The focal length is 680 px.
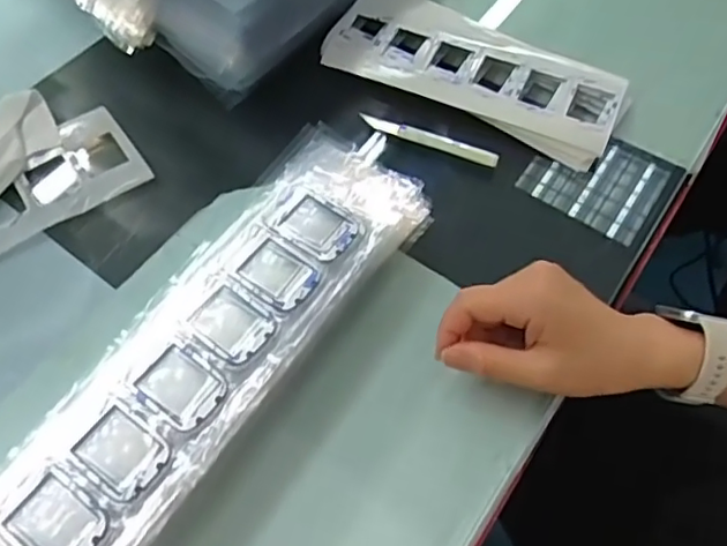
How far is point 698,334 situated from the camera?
0.40 m

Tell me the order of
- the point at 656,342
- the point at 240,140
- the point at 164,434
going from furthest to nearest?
the point at 240,140 → the point at 656,342 → the point at 164,434

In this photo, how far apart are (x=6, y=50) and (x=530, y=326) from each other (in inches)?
22.94

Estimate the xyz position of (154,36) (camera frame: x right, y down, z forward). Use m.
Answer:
(-0.163, -0.185, 0.526)

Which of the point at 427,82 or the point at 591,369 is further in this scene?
the point at 427,82

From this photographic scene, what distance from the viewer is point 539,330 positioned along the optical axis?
37.8cm

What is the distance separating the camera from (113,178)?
49.0cm

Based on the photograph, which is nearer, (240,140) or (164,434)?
(164,434)

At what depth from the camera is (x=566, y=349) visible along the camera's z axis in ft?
1.24

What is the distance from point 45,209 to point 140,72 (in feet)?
0.56

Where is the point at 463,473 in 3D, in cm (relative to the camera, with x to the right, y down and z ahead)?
(5.7, 11.4, 39.9)

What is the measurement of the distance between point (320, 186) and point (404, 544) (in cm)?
21.1

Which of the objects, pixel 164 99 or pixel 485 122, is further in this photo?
pixel 164 99

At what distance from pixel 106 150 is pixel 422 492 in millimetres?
333

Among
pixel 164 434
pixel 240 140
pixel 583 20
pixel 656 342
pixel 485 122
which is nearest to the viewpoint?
pixel 164 434

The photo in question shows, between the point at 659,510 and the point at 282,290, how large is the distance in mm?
362

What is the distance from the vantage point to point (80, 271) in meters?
0.47

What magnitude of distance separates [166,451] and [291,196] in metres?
0.16

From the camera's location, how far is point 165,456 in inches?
13.79

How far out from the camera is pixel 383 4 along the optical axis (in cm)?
56.6

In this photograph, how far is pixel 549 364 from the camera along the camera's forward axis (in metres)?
0.38

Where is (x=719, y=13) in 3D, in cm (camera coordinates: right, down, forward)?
(35.5, -25.9, 65.7)

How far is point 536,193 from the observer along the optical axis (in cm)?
49.5
